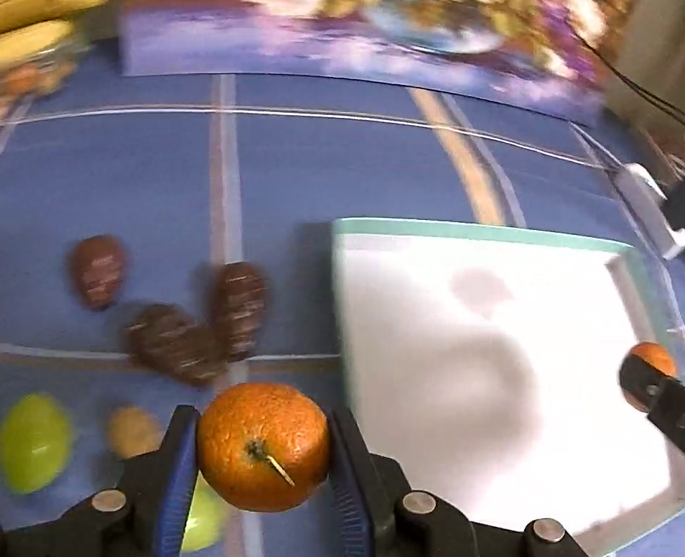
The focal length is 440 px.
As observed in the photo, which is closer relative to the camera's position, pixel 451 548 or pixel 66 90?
pixel 451 548

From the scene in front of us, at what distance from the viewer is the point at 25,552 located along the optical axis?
0.052m

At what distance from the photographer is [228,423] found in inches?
3.95

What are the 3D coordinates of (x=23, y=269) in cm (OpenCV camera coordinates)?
(-20.3, -0.8, 22.9)

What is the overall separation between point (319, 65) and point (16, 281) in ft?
1.106

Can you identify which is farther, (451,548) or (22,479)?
(22,479)

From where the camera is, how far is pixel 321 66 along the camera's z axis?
40.7 centimetres

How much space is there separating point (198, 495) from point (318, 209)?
0.206 m

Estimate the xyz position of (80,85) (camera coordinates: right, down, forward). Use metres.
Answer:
(-0.244, -0.195, 0.343)

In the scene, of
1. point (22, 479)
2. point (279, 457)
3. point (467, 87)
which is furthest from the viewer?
point (467, 87)

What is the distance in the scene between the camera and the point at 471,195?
0.354 meters

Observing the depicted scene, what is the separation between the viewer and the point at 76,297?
23.1 centimetres

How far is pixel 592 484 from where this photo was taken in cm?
24.5

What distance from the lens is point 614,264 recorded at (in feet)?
1.188

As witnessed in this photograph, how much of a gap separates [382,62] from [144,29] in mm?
237

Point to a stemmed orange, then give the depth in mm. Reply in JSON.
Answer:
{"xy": [262, 458], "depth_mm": 96}

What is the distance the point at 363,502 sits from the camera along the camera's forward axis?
2.99 inches

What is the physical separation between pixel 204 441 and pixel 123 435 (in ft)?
0.367
